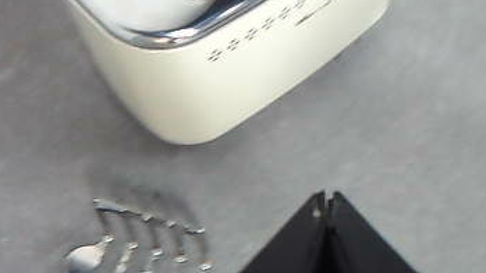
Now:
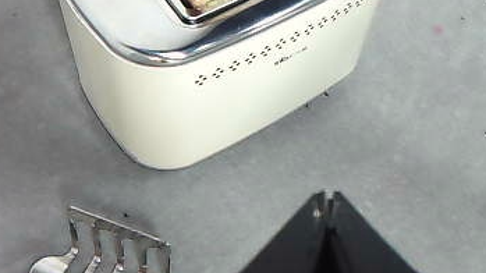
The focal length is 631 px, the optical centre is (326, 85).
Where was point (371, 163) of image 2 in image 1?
[412, 114]
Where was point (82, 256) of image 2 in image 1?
[117, 244]
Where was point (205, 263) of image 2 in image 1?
[245, 239]
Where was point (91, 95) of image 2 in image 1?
[103, 71]
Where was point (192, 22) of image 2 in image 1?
out of view
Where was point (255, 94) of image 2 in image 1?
[278, 57]
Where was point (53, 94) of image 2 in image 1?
[66, 70]
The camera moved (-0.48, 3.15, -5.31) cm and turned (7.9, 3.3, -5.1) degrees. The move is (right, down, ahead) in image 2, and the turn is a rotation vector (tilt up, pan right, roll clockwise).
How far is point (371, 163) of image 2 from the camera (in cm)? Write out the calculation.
In image 1: (412, 114)
Lens distortion: small
Corrected for the turn = (412, 114) rotated by (-7.9, -3.3, 5.1) degrees = (370, 208)
Disparity in y = 208 - 163 = 45 px
Pixels from centre = 208 - 85 = 123 px
Depth = (focal length * move down - pixels from centre * move ahead) / disparity = (631 * 3.15 - 123 * (-5.31)) / 45 = (1987.65 - (-653.13)) / 45 = 2640.78 / 45 = 58.7 cm
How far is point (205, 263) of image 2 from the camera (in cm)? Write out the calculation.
In image 1: (245, 239)
Lens distortion: small
Corrected for the turn = (245, 239) rotated by (-7.9, -3.3, 5.1) degrees = (185, 327)
Disparity in y = 327 - 263 = 64 px
Pixels from centre = 327 - 85 = 242 px
Depth = (focal length * move down - pixels from centre * move ahead) / disparity = (631 * 3.15 - 242 * (-5.31)) / 64 = (1987.65 - (-1285.02)) / 64 = 3272.67 / 64 = 51.1 cm
